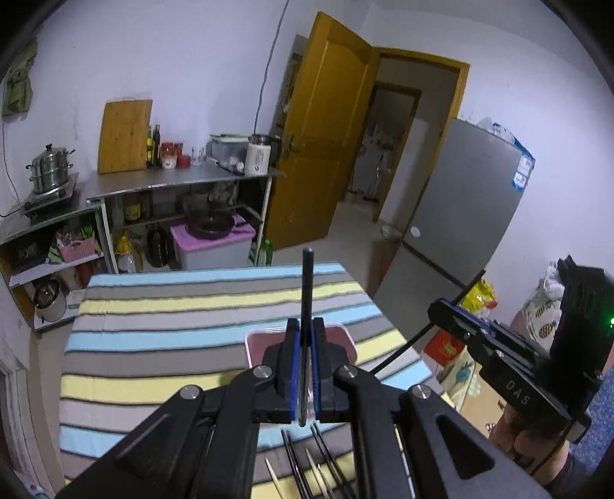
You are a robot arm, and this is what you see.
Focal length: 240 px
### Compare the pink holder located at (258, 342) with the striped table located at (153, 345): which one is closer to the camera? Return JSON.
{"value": "pink holder"}

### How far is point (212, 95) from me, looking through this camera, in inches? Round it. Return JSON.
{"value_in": 46}

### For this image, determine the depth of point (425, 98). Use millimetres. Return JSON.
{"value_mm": 2090}

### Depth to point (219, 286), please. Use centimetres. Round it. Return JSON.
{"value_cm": 55}

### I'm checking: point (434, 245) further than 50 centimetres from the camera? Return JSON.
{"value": true}

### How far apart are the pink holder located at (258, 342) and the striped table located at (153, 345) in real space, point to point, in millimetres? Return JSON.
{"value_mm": 227}

